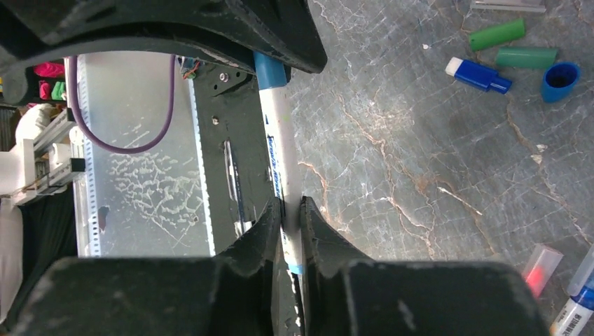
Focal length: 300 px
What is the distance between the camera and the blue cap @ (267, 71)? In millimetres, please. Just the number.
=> 130
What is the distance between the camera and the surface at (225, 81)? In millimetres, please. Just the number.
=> 356
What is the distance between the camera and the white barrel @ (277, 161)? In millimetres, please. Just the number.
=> 139
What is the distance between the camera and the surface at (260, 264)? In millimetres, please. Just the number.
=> 70
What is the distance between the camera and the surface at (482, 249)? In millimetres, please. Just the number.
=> 210
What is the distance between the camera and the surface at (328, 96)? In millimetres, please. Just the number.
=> 284
